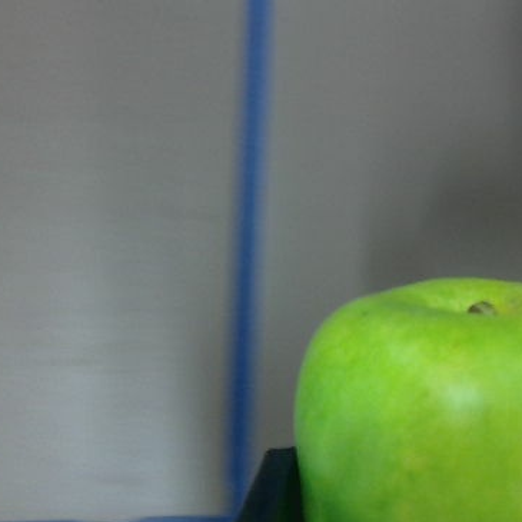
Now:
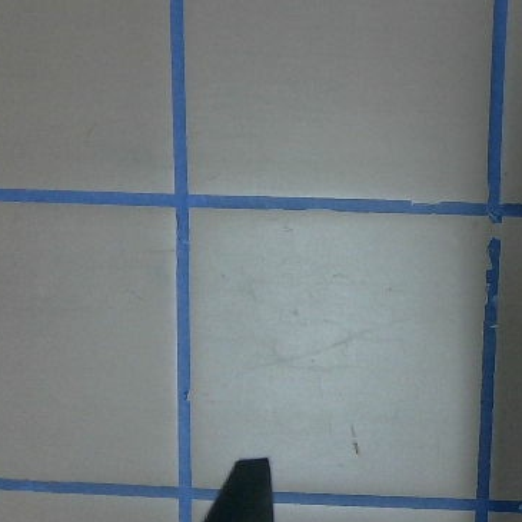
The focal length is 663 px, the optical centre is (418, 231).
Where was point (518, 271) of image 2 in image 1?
out of view
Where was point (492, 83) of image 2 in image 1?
[242, 307]
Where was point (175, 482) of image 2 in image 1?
out of view
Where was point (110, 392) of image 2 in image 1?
out of view
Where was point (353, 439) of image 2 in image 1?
out of view
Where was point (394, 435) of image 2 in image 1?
out of view
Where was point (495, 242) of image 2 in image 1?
out of view
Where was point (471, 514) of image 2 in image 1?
out of view
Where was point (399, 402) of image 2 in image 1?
out of view
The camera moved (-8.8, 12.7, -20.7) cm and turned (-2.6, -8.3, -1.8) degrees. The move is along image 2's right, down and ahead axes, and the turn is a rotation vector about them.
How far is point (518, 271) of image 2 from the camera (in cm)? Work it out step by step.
Match in image 1: out of view, so can't triangulate
Depth ≈ 50.8 cm
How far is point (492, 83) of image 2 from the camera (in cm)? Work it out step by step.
Match in image 1: (242, 307)
Lens distortion: small
With the camera's turn undone = (242, 307) rotated by (2.6, 8.3, 1.8) degrees = (340, 271)
Shift in y = 271 − 83 = 188 px
Pixels from centre = 271 − 231 = 40 px
Depth = (focal length × move down − pixels from centre × move ahead) ÷ shift = (663 × 12.7 − 40 × (-20.7)) ÷ 188 = (8420.1 − (-828)) ÷ 188 = 9248.1 ÷ 188 = 49.2 cm
